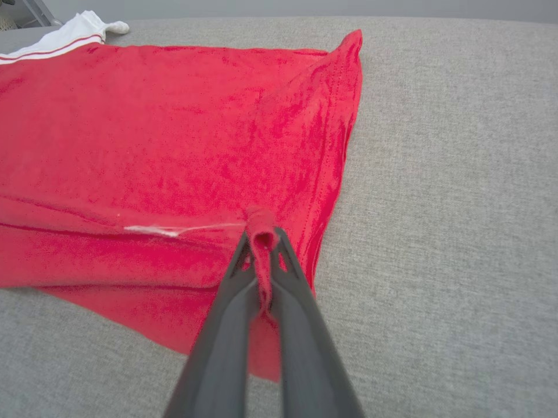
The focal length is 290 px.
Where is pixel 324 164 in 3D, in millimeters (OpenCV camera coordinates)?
(28, -29, 185)

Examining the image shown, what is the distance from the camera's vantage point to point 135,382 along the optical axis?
0.15 m

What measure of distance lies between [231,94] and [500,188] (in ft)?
0.64

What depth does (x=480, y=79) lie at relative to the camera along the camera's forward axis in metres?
0.23

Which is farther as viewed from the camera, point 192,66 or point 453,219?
point 192,66

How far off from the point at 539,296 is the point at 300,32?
28.1 centimetres

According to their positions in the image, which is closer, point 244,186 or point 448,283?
point 448,283

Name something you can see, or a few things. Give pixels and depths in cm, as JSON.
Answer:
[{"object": "garment", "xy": [145, 116], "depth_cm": 22.5}]

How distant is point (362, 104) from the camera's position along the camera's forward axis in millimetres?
220

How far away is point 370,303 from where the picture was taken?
153mm

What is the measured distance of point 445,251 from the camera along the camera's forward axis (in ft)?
0.54

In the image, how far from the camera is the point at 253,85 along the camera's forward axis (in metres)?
0.23

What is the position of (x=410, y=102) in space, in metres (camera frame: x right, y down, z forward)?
(0.096, -0.079, 0.218)

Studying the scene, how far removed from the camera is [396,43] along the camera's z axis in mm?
263

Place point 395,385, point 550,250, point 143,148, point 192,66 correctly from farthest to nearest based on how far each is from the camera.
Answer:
1. point 192,66
2. point 143,148
3. point 550,250
4. point 395,385

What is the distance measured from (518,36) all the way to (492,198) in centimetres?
19.2

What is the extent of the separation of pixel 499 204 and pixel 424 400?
116 mm

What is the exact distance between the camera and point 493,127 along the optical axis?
0.20 meters
